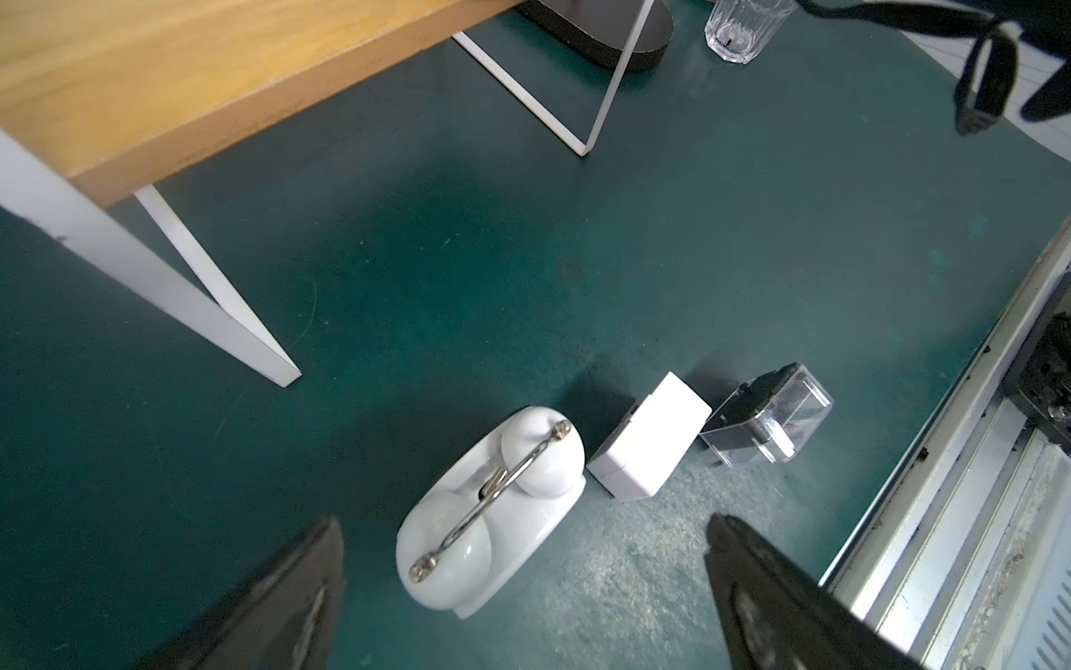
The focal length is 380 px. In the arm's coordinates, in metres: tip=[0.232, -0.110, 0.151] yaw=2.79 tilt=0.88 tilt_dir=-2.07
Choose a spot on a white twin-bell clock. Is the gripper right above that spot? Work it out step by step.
White twin-bell clock: pixel (492, 510)
Spot straight below the gripper: (507, 523)
Error right in the image ≈ -0.006 m
Error up in the image ≈ 0.004 m
Image right, in the arm's axes = (cos(yaw), sin(yaw)) = (cos(2.79), sin(2.79)) = (-0.939, 0.344)
Image up, in the arm's axes = (-sin(yaw), cos(yaw)) = (-0.344, -0.939)
Move = error right × image right + error up × image up = -0.006 × (-0.939, 0.344) + 0.004 × (-0.344, -0.939) = (0.004, -0.006) m
Goal = tip + move = (0.232, -0.110) + (0.004, -0.006) = (0.236, -0.116) m
Distance to move = √(0.004² + (-0.006)²) = 0.007 m
Lined up (within 0.02 m)? 0.007 < 0.02, so yes
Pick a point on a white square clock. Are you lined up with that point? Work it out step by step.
White square clock: pixel (650, 446)
Spot straight below the gripper: (507, 523)
Error right in the image ≈ 0.077 m
Error up in the image ≈ 0.030 m
Image right, in the arm's axes = (cos(yaw), sin(yaw)) = (cos(2.79), sin(2.79)) = (-0.939, 0.344)
Image up, in the arm's axes = (-sin(yaw), cos(yaw)) = (-0.344, -0.939)
Move = error right × image right + error up × image up = 0.077 × (-0.939, 0.344) + 0.030 × (-0.344, -0.939) = (-0.083, -0.002) m
Goal = tip + move = (0.232, -0.110) + (-0.083, -0.002) = (0.149, -0.112) m
Distance to move = √((-0.083)² + (-0.002)²) = 0.083 m
Lined up (within 0.02 m)? 0.083 ≥ 0.02, so no
